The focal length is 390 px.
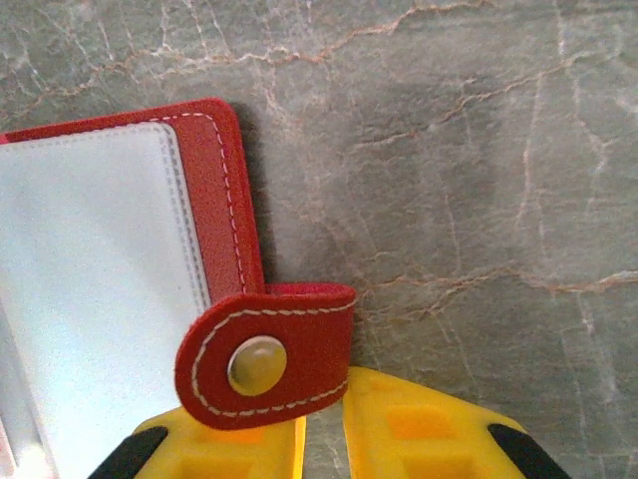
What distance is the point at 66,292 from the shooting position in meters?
0.095

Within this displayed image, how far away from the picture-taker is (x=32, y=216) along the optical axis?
3.60 inches

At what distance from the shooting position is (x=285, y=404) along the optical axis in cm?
6.9

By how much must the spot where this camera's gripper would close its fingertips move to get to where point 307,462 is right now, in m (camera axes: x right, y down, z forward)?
(-0.004, 0.023, 0.006)

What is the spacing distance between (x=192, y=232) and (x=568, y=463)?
3.76 inches

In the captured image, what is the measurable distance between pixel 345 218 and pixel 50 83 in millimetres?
76

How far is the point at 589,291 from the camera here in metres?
0.075

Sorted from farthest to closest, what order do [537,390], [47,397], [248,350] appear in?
1. [47,397]
2. [537,390]
3. [248,350]

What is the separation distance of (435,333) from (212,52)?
0.248ft

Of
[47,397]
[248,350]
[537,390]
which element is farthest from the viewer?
[47,397]

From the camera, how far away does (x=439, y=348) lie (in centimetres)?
8.4

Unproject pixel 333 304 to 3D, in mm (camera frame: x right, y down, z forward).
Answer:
(2, 13, 72)

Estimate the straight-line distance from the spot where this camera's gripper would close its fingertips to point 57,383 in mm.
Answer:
73

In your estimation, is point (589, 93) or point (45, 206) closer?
point (589, 93)

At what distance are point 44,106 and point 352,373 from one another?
0.095 meters

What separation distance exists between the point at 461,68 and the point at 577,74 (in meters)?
0.020

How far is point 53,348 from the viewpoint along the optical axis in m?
0.101

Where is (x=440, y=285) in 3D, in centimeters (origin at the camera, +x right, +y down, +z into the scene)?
(2.4, 1.0, 8.1)

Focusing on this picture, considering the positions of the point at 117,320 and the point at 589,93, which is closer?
the point at 589,93

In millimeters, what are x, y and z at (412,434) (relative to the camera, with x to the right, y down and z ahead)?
(17, 37, 72)

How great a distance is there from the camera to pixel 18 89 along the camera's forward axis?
0.305 ft

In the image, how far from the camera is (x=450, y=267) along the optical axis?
0.262ft

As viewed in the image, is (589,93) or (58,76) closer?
(589,93)

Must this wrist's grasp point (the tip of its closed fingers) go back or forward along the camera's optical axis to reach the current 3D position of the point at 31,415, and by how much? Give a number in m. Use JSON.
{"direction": "forward", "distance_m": 0.018}

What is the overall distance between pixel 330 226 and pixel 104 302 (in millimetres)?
58

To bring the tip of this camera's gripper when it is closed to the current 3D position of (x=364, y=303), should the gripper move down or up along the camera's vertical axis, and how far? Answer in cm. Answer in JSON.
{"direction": "up", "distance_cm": 2.0}

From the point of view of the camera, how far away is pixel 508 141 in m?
0.072
